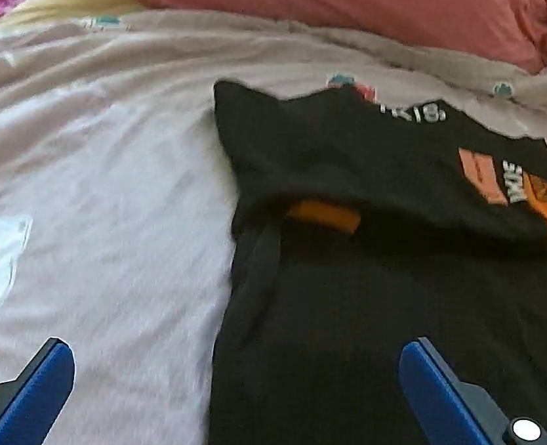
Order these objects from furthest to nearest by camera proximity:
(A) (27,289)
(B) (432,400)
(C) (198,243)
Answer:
1. (C) (198,243)
2. (A) (27,289)
3. (B) (432,400)

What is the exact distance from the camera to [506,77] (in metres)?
0.508

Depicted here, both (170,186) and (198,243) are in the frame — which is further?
(170,186)

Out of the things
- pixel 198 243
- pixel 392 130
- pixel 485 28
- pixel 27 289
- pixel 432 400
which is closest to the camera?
pixel 432 400

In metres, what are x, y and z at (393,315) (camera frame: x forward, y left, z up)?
(0.219, -0.069, -0.052)

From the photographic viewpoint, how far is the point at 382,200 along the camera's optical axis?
0.877ft

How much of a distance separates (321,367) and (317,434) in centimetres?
3.4

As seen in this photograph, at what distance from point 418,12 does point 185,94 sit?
35.7cm

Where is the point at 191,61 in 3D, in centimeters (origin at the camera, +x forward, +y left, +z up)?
(40.7, 8.5, 17.5)

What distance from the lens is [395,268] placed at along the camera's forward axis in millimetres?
250

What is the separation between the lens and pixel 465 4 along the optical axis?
0.477 metres

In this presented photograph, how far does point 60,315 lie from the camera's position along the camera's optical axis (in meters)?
0.186

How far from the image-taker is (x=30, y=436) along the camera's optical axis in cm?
7.3

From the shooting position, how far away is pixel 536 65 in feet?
1.813

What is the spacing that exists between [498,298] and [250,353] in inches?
7.18

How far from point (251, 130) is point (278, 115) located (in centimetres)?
3.2

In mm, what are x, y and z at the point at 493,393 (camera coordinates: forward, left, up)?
(191, -128, -95)

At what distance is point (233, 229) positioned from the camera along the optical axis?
0.827 ft

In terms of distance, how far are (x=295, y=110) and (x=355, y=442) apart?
0.915 feet

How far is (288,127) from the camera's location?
1.091ft

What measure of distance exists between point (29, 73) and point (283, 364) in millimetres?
360

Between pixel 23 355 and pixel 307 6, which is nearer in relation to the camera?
pixel 23 355

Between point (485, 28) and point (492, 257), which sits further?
point (485, 28)
